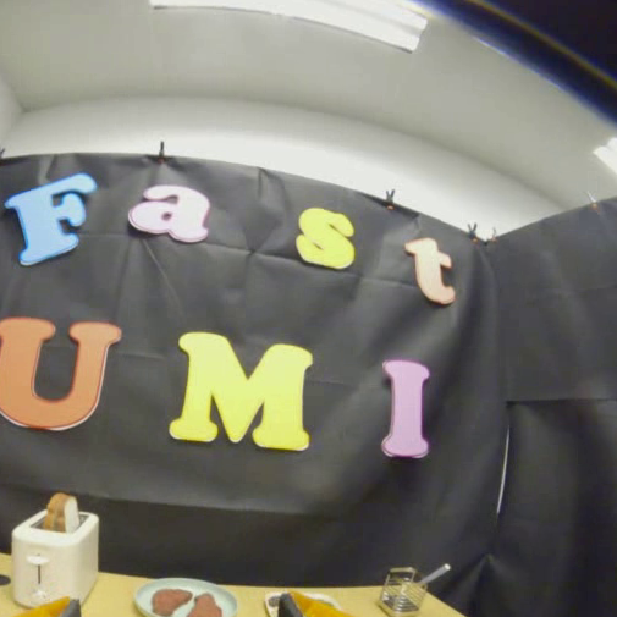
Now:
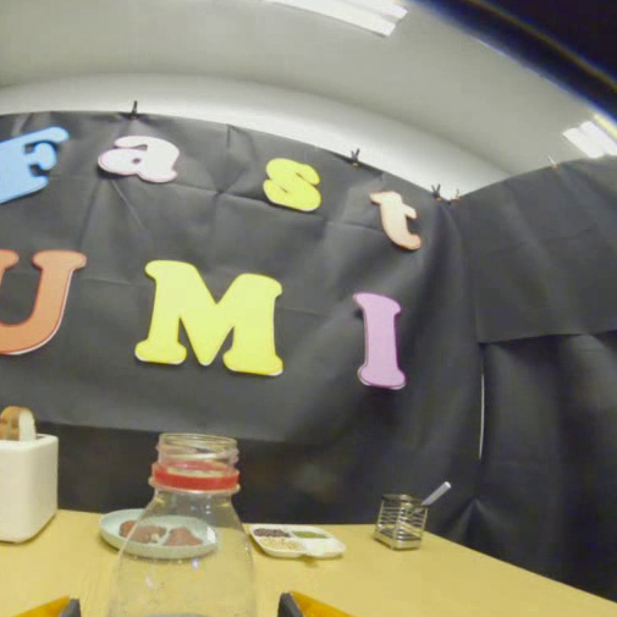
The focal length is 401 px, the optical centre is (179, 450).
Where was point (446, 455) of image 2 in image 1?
[463, 515]
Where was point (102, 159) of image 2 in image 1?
[132, 214]
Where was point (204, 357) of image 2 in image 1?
[234, 434]
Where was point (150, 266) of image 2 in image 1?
[184, 339]
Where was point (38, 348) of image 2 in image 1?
[79, 425]
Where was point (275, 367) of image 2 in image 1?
[302, 442]
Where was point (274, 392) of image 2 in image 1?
[300, 466]
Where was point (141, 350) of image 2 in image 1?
[175, 428]
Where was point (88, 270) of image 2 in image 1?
[123, 344]
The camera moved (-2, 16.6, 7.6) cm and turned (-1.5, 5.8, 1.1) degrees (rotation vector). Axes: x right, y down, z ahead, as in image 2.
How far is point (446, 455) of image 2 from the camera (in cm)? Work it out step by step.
Same point in image 1: (463, 515)
Lens distortion: too large to triangulate
Depth by eye ≈ 99.7 cm
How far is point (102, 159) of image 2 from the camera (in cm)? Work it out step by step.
Same point in image 1: (132, 214)
Lens distortion: too large to triangulate
Depth by eye ≈ 81.1 cm
